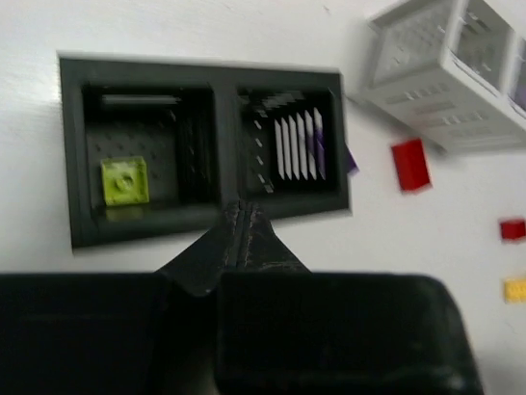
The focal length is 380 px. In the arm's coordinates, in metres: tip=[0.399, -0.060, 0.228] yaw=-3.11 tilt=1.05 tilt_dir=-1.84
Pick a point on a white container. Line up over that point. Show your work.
White container: pixel (459, 72)
Spot straight below the gripper: (183, 206)
Gap right in the image: about 0.248 m
Gap up in the image: about 0.120 m
Image right, in the arm's axes = (cos(yaw), sin(yaw)) = (cos(-3.11), sin(-3.11)) = (-1.000, -0.032)
Image up, in the arm's axes = (-sin(yaw), cos(yaw)) = (0.032, -1.000)
Move = gap right * image right + gap up * image up = 0.248 * (-1.000, -0.032) + 0.120 * (0.032, -1.000) = (-0.244, -0.128) m
Goal = tip + move = (0.399, -0.060) + (-0.244, -0.128) = (0.155, -0.188) m
Length of the move = sqrt((-0.244)^2 + (-0.128)^2) = 0.276 m
Already lined up (within 0.02 m)? 0.276 >= 0.02, so no
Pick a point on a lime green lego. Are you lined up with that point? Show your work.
Lime green lego: pixel (125, 173)
Spot straight below the gripper: (183, 206)
Gap right in the image: about -0.024 m
Gap up in the image: about 0.025 m
Image right, in the arm's axes = (cos(yaw), sin(yaw)) = (cos(-3.11), sin(-3.11)) = (-1.000, -0.032)
Image up, in the arm's axes = (-sin(yaw), cos(yaw)) = (0.032, -1.000)
Move = gap right * image right + gap up * image up = -0.024 * (-1.000, -0.032) + 0.025 * (0.032, -1.000) = (0.025, -0.024) m
Goal = tip + move = (0.399, -0.060) + (0.025, -0.024) = (0.424, -0.084) m
Length of the move = sqrt(0.025^2 + (-0.024)^2) = 0.035 m
Lined up (within 0.02 m)? 0.035 >= 0.02, so no
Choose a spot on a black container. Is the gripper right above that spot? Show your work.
Black container: pixel (222, 135)
Spot straight below the gripper: (183, 206)
Gap right in the image: about 0.022 m
Gap up in the image: about 0.045 m
Image right, in the arm's axes = (cos(yaw), sin(yaw)) = (cos(-3.11), sin(-3.11)) = (-1.000, -0.032)
Image up, in the arm's axes = (-sin(yaw), cos(yaw)) = (0.032, -1.000)
Move = gap right * image right + gap up * image up = 0.022 * (-1.000, -0.032) + 0.045 * (0.032, -1.000) = (-0.021, -0.046) m
Goal = tip + move = (0.399, -0.060) + (-0.021, -0.046) = (0.378, -0.106) m
Length of the move = sqrt((-0.021)^2 + (-0.046)^2) = 0.051 m
Lined up (within 0.02 m)? 0.051 >= 0.02, so no
